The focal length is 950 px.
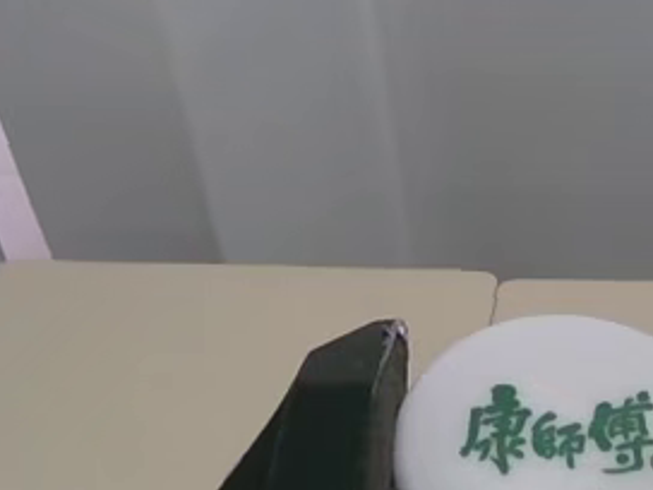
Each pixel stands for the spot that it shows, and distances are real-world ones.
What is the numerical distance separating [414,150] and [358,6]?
0.14 m

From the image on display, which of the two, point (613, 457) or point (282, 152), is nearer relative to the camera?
point (613, 457)

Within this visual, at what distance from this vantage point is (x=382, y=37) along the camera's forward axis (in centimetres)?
83.0

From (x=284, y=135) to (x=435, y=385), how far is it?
2.523 ft

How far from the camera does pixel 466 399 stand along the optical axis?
0.267 ft

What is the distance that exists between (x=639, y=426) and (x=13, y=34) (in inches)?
29.76

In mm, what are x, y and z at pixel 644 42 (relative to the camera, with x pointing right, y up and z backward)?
(266, 170, -763)

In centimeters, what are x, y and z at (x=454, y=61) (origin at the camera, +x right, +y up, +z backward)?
(11.3, 16.0, -81.8)

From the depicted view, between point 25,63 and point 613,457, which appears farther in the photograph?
point 25,63

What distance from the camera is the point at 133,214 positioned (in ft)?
2.70

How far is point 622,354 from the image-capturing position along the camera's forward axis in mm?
84

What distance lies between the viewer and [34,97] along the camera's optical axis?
78.8 cm

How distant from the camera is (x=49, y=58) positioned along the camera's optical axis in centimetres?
76.4

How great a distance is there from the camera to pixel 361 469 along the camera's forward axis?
0.07 meters

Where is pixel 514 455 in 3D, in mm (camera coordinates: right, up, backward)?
(16, -17, -76)

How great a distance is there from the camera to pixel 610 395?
7.9 cm

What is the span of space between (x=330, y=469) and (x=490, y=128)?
79.5cm

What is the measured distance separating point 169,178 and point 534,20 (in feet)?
1.08

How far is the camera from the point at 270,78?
0.81m

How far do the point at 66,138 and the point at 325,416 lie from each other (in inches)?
30.01
